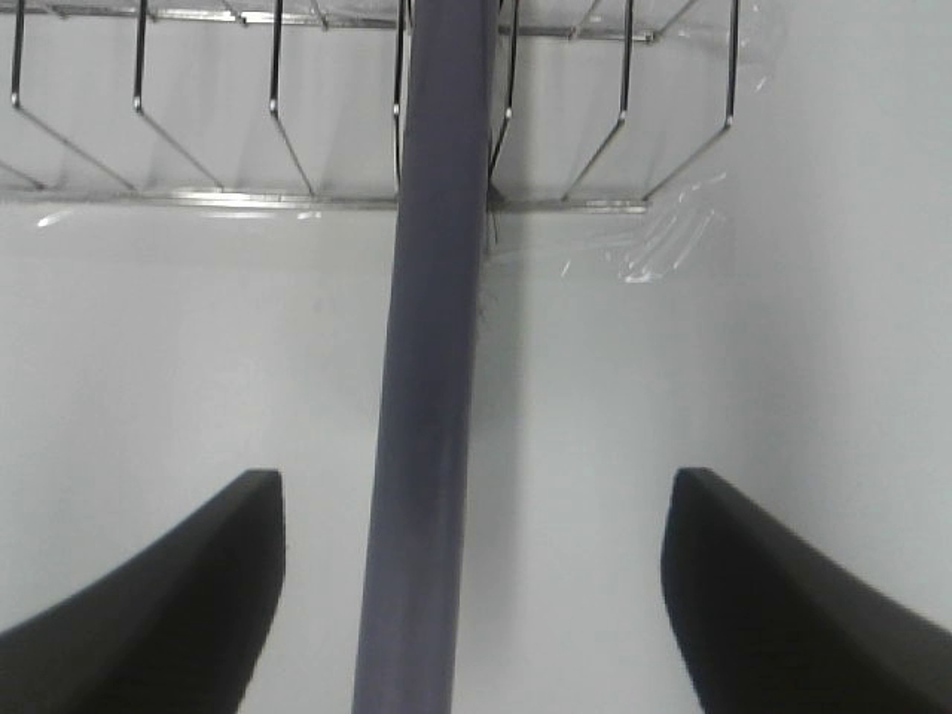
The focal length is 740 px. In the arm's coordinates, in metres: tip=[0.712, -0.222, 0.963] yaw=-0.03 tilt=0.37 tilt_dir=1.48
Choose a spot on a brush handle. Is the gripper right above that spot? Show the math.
Brush handle: pixel (439, 298)
Spot straight below the gripper: (459, 429)
Error right in the picture ≈ -0.006 m
Error up in the picture ≈ 0.042 m
Picture right, in the arm's axes = (cos(yaw), sin(yaw)) = (cos(-0.03), sin(-0.03)) = (1.000, -0.030)
Picture up, in the arm's axes = (-sin(yaw), cos(yaw)) = (0.030, 1.000)
Move = error right × picture right + error up × picture up = -0.006 × (1.000, -0.030) + 0.042 × (0.030, 1.000) = (-0.005, 0.042) m
New position = tip + move = (0.712, -0.222) + (-0.005, 0.042) = (0.707, -0.180) m
Distance to move = √((-0.005)² + 0.042²) = 0.042 m
Lined up (within 0.02 m)? 0.042 ≥ 0.02, so no
